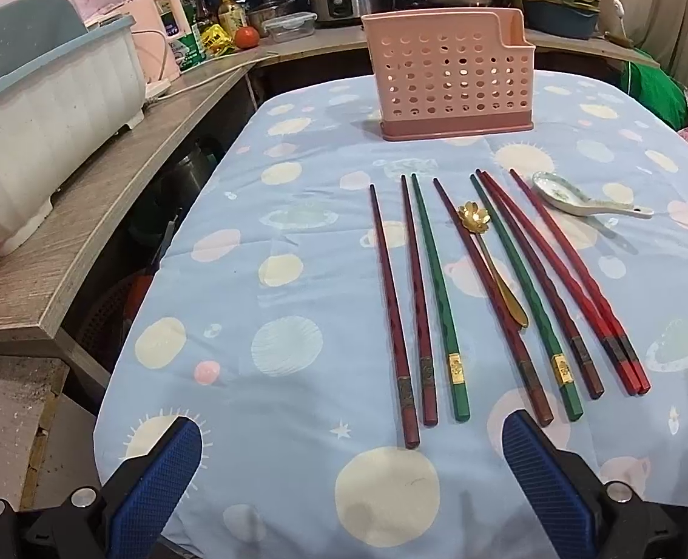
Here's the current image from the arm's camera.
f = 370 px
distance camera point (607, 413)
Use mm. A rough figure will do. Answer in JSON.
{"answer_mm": 159}
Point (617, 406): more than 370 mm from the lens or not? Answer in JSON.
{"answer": false}
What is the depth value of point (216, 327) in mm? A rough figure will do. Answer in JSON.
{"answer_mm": 258}
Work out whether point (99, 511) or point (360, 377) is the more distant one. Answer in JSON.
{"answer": "point (360, 377)"}
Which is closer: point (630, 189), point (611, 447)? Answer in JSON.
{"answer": "point (611, 447)"}
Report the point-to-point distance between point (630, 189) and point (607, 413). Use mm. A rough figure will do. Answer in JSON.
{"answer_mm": 249}
